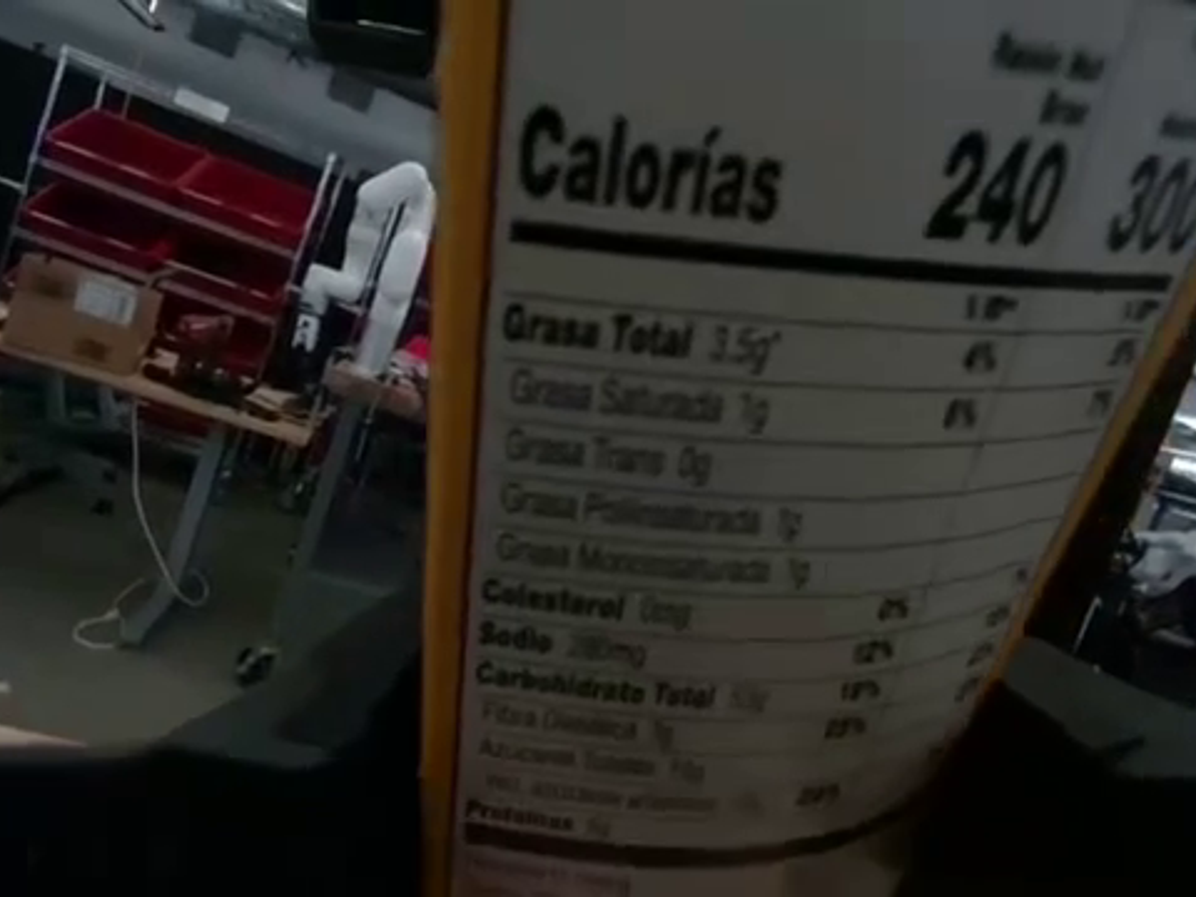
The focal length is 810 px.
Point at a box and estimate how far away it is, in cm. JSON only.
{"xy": [83, 315], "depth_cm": 215.3}
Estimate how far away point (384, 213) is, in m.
2.265
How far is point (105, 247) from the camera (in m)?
3.317
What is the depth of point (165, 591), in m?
2.562
